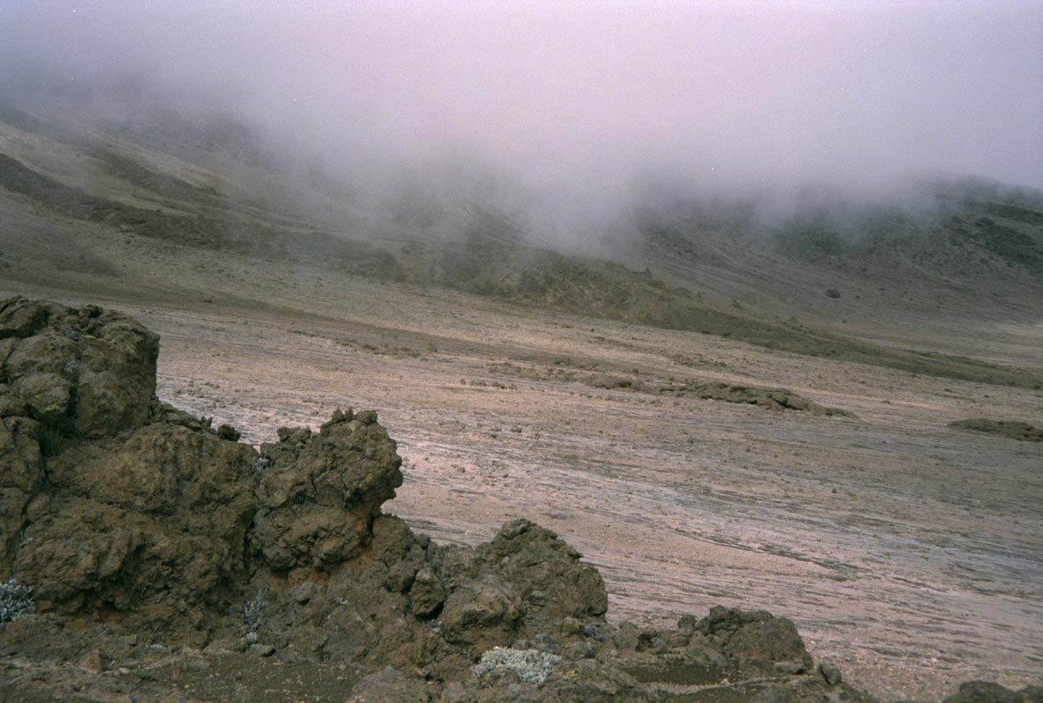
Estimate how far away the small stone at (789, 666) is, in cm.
544.1
